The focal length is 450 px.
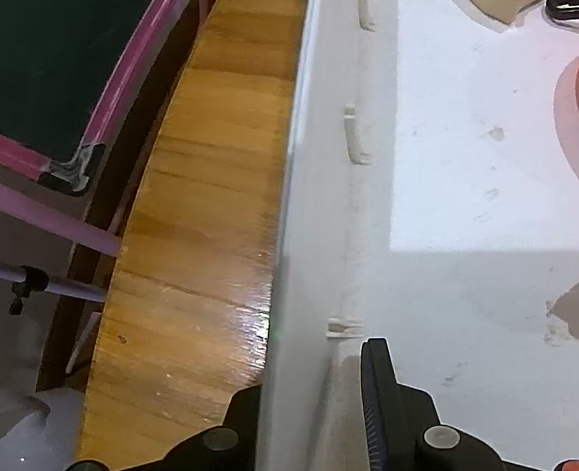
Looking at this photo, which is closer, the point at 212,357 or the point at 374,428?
the point at 374,428

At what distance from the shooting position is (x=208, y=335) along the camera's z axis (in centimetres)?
15.3

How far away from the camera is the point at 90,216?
79.7cm

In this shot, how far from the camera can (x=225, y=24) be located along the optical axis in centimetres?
18.1

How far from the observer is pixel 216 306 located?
0.506 feet

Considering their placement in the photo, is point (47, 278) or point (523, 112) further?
point (47, 278)

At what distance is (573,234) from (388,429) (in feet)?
0.355

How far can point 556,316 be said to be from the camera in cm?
13.3

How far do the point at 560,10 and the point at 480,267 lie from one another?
0.122 m

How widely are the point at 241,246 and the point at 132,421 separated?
78 mm

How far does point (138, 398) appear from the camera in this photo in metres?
0.151

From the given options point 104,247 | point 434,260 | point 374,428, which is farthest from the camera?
point 104,247

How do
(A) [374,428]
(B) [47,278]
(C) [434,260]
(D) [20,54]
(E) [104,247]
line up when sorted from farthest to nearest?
(B) [47,278] → (E) [104,247] → (D) [20,54] → (C) [434,260] → (A) [374,428]

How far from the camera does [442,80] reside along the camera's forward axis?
15.8 cm

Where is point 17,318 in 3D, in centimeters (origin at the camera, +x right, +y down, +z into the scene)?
(-48.9, 14.5, 68.6)

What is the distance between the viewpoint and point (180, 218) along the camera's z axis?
6.45 inches

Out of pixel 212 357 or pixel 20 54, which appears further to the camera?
pixel 20 54

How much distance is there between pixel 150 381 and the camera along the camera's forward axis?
152 millimetres

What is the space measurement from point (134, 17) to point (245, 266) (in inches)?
11.90

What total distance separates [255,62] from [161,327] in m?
0.110

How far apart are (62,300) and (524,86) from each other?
2.717ft

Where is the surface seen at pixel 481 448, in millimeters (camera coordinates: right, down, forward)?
(35, 40, 71)

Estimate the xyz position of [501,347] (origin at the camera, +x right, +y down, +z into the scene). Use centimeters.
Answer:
(7.0, 3.8, 13.4)
